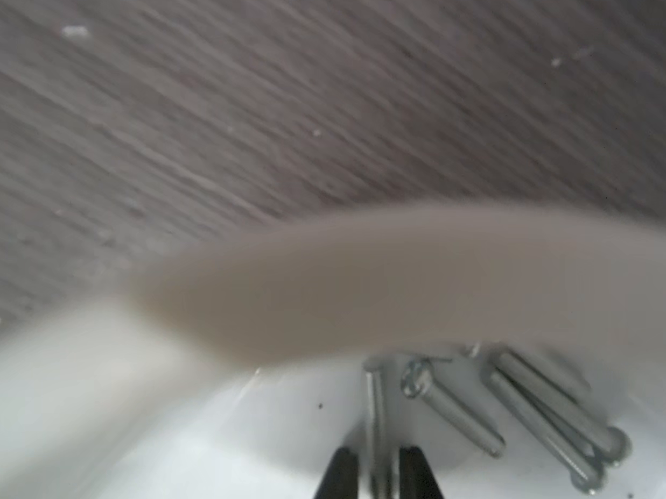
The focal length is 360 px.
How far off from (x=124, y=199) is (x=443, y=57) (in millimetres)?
70

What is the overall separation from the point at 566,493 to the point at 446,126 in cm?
9.4

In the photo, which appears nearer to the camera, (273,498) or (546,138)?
(546,138)

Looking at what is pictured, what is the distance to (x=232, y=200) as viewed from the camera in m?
0.080

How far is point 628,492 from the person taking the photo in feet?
0.279

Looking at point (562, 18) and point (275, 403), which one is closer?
point (562, 18)

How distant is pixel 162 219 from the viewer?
8.2cm

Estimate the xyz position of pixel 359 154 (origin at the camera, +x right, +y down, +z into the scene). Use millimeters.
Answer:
(6, -18, 76)

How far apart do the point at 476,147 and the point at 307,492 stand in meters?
0.088

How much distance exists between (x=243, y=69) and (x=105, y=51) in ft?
0.080

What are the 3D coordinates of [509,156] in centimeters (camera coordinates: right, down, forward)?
(3.8, -1.9, 7.3)

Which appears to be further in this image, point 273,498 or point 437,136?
point 273,498

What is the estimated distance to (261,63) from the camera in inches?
2.87

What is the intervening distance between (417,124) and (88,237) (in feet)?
0.234

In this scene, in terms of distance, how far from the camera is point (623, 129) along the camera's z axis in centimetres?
6.9

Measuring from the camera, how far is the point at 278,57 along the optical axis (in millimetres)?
72

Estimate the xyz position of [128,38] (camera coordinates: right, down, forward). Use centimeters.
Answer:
(-3.6, -3.6, 7.4)

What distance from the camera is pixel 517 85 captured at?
2.74 inches

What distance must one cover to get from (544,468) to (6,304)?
131mm

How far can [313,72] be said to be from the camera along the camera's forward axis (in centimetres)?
7.3

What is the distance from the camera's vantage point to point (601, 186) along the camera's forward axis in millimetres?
73
